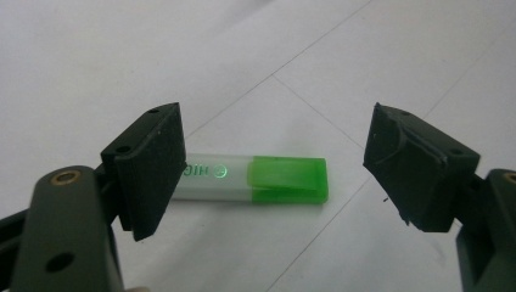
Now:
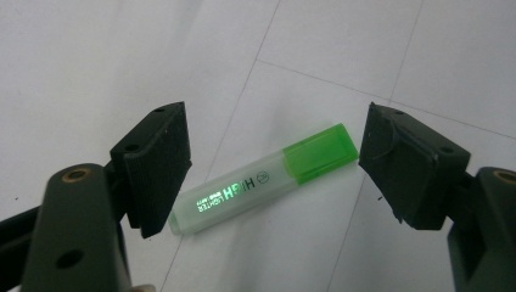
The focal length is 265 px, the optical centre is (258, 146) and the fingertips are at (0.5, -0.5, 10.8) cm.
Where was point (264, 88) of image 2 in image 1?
[267, 100]
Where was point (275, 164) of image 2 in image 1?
[239, 165]
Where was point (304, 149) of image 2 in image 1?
[275, 166]
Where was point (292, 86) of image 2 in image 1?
[293, 111]
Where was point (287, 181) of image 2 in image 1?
[243, 188]
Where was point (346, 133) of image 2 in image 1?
[324, 168]
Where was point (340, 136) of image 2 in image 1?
[316, 169]
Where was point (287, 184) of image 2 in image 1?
[242, 190]
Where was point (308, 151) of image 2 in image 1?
[278, 169]
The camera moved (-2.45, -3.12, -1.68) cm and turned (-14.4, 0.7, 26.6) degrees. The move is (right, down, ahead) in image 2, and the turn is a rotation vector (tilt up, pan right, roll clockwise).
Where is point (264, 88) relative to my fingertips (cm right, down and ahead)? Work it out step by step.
Match in image 1: (267, 100)
Lens distortion: small
With the camera's turn undone = (267, 100) rotated by (14.4, -0.7, -26.6) degrees = (225, 31)
Disparity in y = 31 - 88 = -57 px
Pixels from centre = 31 - 146 = -115 px
Depth = (focal length * move down - pixels from centre * move ahead) / disparity = (265 * (-3.12) - (-115) * (-1.68)) / (-57) = (-826.8 - 193.2) / (-57) = -1020 / (-57) = 17.9 cm
Right of the camera = (x - centre x) * depth / focal length = (264 - 258) * 17.9 / 265 = 0.4 cm
Down from the camera = (y - centre y) * depth / focal length = (88 - 146) * 17.9 / 265 = -3.9 cm
Offset = (right, down, depth) - fingertips = (0.4, -3.9, 17.9) - (0.5, -0.5, 10.8) = (-0.1, -3.4, 7.1) cm
Is that point where the fingertips would close? no
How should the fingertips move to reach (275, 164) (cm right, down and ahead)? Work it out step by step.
Match in image 1: (239, 165)
Lens distortion: small
With the camera's turn undone = (239, 165) rotated by (14.4, -0.7, -26.6) degrees = (231, 108)
Disparity in y = 108 - 164 = -56 px
Pixels from centre = 108 - 146 = -38 px
Depth = (focal length * move down - pixels from centre * move ahead) / disparity = (265 * (-3.12) - (-38) * (-1.68)) / (-56) = (-826.8 - 63.84) / (-56) = -890.64 / (-56) = 15.9 cm
Right of the camera = (x - centre x) * depth / focal length = (275 - 258) * 15.9 / 265 = 1.0 cm
Down from the camera = (y - centre y) * depth / focal length = (164 - 146) * 15.9 / 265 = 1.1 cm
Offset = (right, down, depth) - fingertips = (1.0, 1.1, 15.9) - (0.5, -0.5, 10.8) = (0.5, 1.6, 5.1) cm
Is that point where the fingertips would close? no
